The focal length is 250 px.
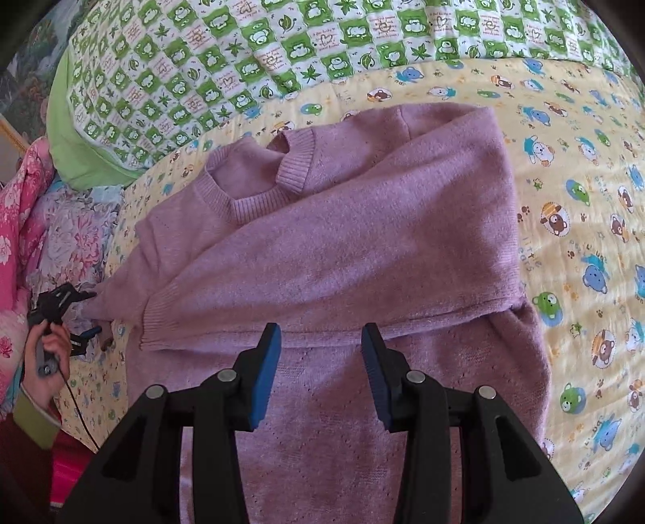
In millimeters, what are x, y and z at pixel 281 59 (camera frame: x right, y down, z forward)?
(-55, -295, 259)

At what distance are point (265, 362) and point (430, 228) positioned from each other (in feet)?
0.506

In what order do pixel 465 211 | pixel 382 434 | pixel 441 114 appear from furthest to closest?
pixel 441 114 > pixel 465 211 > pixel 382 434

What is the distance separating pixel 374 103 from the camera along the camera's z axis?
25.3 cm

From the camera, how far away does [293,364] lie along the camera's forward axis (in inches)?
7.90

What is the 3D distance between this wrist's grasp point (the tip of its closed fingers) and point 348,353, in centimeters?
6.9

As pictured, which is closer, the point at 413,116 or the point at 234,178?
the point at 413,116

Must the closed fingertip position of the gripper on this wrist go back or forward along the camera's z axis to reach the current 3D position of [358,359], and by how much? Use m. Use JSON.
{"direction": "forward", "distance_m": 0.051}

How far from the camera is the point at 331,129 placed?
0.245 meters

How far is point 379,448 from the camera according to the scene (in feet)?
0.438

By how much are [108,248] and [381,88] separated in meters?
0.675

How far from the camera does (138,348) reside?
0.891 ft

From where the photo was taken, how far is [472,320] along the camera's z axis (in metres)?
0.141

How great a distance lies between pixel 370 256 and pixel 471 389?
0.132 metres

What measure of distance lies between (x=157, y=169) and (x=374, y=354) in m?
0.548

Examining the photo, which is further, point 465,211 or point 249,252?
point 249,252

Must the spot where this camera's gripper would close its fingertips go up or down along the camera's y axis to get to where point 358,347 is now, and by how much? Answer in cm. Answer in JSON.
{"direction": "down", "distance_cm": 2.7}

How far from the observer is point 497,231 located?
141 mm

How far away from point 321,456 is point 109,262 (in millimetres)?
608

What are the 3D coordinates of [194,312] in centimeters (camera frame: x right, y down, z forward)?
(-14.8, 5.4, 26.2)

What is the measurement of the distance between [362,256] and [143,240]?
0.334m

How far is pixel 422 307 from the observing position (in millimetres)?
165

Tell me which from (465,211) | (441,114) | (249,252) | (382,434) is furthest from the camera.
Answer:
(249,252)

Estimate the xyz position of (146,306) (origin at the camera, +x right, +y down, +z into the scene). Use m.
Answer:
(-0.239, 0.056, 0.277)

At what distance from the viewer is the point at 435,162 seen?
6.87 inches

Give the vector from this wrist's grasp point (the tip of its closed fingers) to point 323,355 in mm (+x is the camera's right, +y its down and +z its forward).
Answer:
(2, 37, 65)
